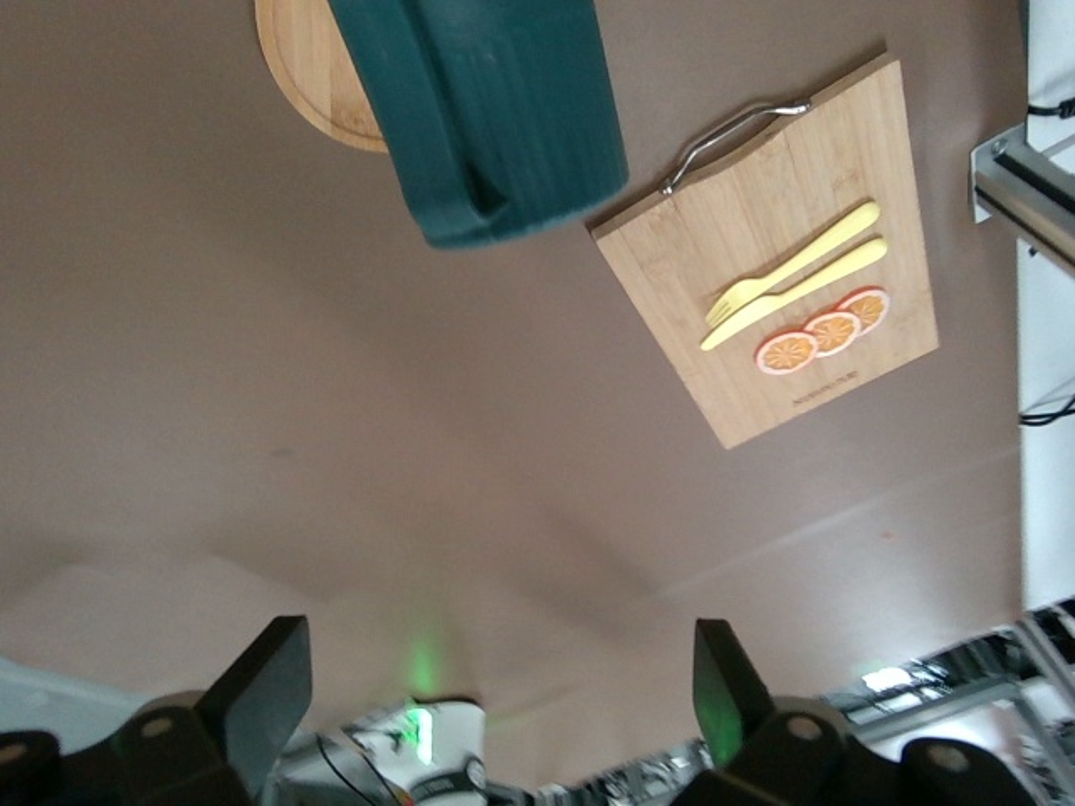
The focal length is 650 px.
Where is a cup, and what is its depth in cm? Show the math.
Pixel: (489, 109)
Endpoints: (381, 129), (611, 81)
Size in the image = sqrt((611 - 381)**2 + (129 - 81)**2) = 235 px
Physical size ~ 6.9 cm
Distance = focal length * physical size / size in the image = 650 * 6.9 / 235 = 19.1 cm
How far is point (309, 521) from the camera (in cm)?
70.6
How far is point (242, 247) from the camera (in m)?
0.470
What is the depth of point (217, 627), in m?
0.819
